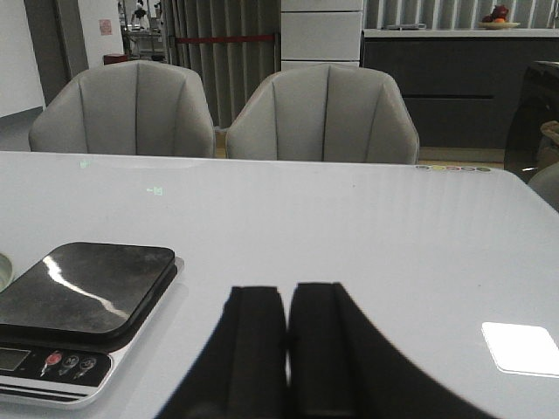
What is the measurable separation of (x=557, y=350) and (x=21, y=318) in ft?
1.550

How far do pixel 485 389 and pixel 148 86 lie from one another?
1.110m

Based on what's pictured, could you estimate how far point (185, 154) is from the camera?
1.171 meters

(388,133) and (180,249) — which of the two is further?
(388,133)

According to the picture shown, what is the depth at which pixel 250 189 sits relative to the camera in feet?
2.459

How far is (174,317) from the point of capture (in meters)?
0.430

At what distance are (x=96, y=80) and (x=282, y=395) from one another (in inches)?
50.17

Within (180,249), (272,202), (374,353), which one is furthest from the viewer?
(272,202)

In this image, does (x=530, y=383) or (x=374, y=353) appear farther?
(x=530, y=383)

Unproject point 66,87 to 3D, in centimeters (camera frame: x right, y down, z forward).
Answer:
(-57.7, -30.7, 119.3)

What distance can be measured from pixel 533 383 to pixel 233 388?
14.51 inches

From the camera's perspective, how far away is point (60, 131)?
1169 mm

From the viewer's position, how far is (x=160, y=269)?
1.443 ft

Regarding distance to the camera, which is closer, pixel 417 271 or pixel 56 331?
pixel 56 331

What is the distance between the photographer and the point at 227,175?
0.816m

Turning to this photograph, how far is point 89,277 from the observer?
0.427m

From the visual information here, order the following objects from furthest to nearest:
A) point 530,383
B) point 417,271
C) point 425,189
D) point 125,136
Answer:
1. point 125,136
2. point 425,189
3. point 417,271
4. point 530,383

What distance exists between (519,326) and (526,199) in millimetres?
351

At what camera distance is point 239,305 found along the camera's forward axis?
107 mm

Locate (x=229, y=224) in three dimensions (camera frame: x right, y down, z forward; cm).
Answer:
(-6.9, 3.7, 62.3)

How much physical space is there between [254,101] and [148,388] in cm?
89.5

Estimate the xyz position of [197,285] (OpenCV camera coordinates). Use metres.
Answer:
(-0.088, 0.097, 0.481)

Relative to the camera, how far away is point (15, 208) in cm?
68.3
